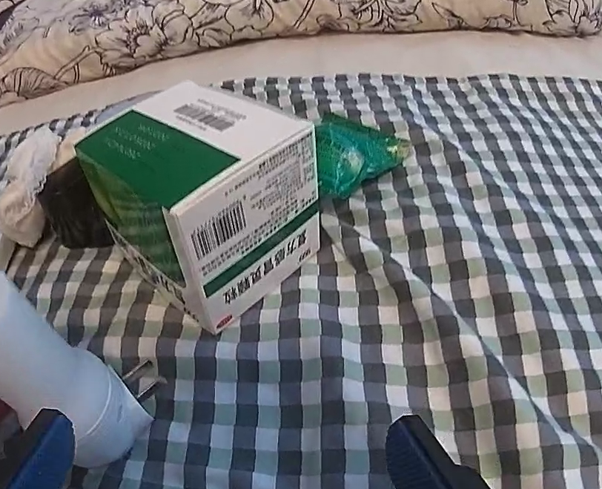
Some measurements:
Estimate the true distance between the spot at pixel (220, 326) and the green packet located at (351, 151). Reply in plain English. Answer: The spot at pixel (220, 326) and the green packet located at (351, 151) sit about 12.7 centimetres from each other.
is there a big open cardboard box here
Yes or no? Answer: no
Which has the larger distance to the camera, the white bottle or the spot at pixel (340, 143)? Reply in plain English. Answer: Of the white bottle and the spot at pixel (340, 143), the one with the larger depth is the spot at pixel (340, 143).
Using depth, how far is the medicine box located at (203, 196) from the spot at pixel (53, 68)? Reply in plain English. Answer: Going straight from the medicine box located at (203, 196) to the spot at pixel (53, 68) covers 41.8 centimetres.
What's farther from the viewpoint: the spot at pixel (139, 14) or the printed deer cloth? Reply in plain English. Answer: The camera can't see the printed deer cloth from here.
